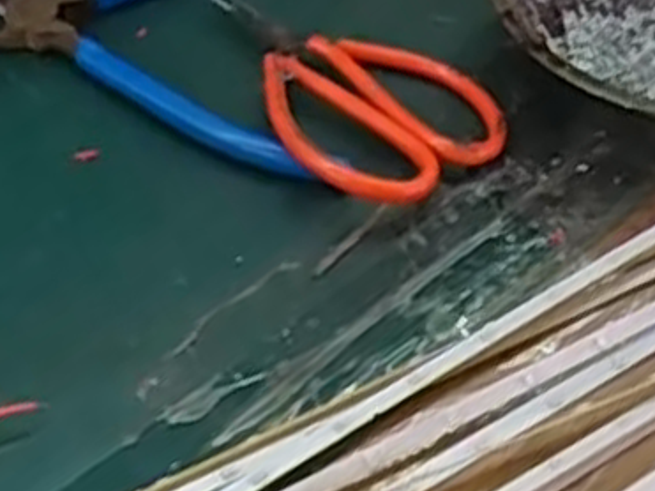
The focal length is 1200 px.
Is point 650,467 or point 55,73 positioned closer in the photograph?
point 650,467

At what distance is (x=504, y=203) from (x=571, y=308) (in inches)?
1.97

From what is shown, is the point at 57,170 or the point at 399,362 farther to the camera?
the point at 57,170

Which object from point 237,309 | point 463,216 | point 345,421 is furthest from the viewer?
point 463,216

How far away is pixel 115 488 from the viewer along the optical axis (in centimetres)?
30.8

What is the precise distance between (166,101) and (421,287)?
0.337 feet

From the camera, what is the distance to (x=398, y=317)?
0.351 m

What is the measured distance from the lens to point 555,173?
396 millimetres

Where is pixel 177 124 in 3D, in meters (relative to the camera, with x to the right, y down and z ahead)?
(-0.048, -0.039, 0.385)

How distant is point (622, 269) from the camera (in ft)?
1.175

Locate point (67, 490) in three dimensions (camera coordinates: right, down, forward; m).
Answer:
(-0.065, 0.061, 0.305)

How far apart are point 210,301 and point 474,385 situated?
0.078 meters

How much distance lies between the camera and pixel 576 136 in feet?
1.354

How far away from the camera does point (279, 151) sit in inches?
14.64

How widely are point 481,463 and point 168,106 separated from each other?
0.153m

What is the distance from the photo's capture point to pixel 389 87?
41.0cm

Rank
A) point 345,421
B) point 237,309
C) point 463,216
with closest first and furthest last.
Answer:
1. point 345,421
2. point 237,309
3. point 463,216

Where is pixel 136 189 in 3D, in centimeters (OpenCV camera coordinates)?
(-5.9, -1.7, 37.2)

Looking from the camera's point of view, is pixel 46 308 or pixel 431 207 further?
pixel 431 207

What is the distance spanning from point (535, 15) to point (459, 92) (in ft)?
0.158

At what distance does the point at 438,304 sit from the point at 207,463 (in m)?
0.087

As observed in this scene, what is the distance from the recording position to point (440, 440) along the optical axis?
31.9 centimetres

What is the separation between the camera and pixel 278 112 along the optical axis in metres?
0.381
